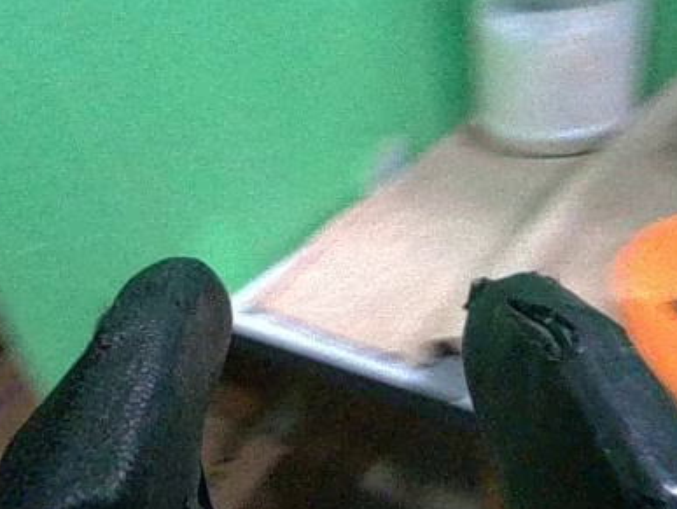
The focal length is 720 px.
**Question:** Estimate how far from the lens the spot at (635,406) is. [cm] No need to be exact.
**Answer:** Roughly 7 cm

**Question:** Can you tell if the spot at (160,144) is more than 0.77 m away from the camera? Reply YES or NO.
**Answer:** NO

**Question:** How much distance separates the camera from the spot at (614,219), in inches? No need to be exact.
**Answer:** Roughly 16 in

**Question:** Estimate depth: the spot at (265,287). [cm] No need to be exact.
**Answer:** Roughly 40 cm

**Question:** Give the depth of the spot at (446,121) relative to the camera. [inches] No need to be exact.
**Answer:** Roughly 21 in

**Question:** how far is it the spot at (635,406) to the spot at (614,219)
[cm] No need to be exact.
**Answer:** Roughly 36 cm

